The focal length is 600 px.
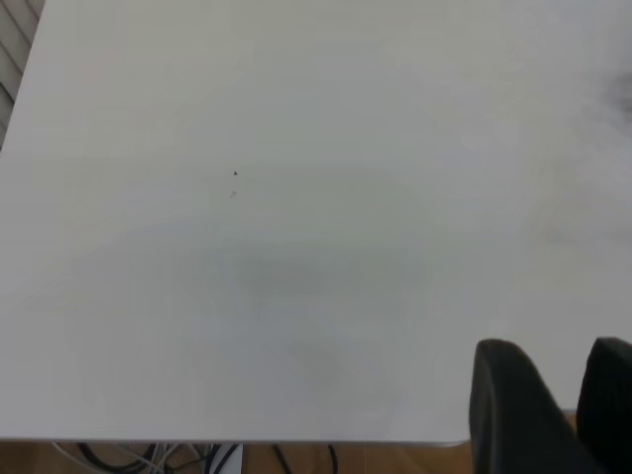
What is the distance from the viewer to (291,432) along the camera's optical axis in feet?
1.481

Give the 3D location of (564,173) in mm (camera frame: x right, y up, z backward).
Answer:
(221, 65, -558)

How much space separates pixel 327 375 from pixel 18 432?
0.761ft

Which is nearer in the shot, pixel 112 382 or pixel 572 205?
pixel 112 382

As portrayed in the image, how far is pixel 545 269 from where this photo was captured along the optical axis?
51.4cm

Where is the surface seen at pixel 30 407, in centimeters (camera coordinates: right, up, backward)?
(-22.0, -12.3, -45.9)

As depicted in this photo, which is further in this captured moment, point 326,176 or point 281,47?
point 281,47

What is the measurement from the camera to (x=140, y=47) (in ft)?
2.055

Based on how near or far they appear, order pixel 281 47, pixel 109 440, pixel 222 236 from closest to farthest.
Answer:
1. pixel 109 440
2. pixel 222 236
3. pixel 281 47

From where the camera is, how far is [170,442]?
17.69 inches

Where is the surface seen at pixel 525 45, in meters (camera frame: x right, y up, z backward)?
(0.209, 0.205, -0.630)

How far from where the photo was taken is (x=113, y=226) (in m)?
0.530

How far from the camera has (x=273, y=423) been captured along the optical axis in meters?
0.454

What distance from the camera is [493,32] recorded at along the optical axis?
25.17 inches

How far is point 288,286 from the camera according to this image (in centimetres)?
50.4

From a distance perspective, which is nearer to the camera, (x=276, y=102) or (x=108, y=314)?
(x=108, y=314)

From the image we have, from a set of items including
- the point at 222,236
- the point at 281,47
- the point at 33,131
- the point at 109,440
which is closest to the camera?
the point at 109,440

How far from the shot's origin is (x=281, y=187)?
0.550 metres

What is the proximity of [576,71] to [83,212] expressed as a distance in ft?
1.621

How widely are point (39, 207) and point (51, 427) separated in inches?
7.66

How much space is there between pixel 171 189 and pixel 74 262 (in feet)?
0.338

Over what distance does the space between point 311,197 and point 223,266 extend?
10.1cm

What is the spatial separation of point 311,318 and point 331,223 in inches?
3.56
